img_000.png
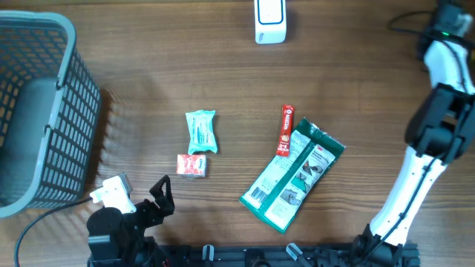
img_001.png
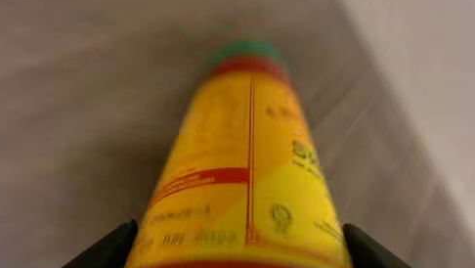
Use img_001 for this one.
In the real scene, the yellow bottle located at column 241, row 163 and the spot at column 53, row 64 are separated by 3.6 inches, point to point.
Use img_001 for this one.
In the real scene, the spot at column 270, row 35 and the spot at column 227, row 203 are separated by 5.9 inches, point to point.
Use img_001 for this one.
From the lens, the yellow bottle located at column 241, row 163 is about 3.3 inches away.
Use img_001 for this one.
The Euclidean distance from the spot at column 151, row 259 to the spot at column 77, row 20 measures 4.4 inches.
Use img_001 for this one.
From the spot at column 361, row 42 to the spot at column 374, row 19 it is 0.9 inches.
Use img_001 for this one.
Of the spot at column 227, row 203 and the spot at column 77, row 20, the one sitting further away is the spot at column 77, row 20.
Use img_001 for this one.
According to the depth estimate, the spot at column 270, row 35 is 7.9 inches from the camera.
